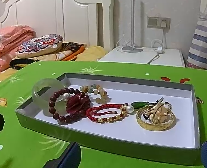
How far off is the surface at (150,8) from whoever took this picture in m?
1.136 m
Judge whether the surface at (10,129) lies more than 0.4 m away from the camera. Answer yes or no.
no
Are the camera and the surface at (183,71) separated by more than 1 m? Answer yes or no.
no
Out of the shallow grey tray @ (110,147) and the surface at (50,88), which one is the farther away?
the surface at (50,88)
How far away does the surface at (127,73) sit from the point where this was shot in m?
0.442 m
